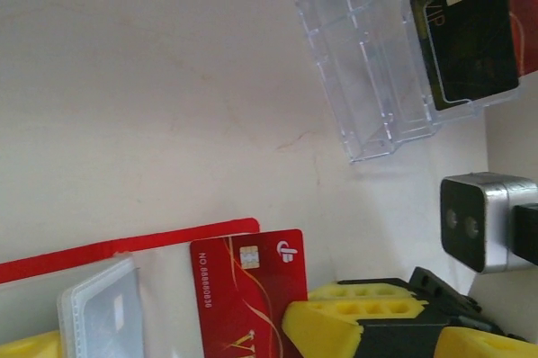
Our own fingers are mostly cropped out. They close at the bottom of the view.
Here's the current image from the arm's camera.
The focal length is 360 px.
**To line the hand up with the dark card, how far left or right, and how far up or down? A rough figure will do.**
Right: 15 cm, up: 7 cm

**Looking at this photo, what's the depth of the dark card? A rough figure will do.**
25 cm

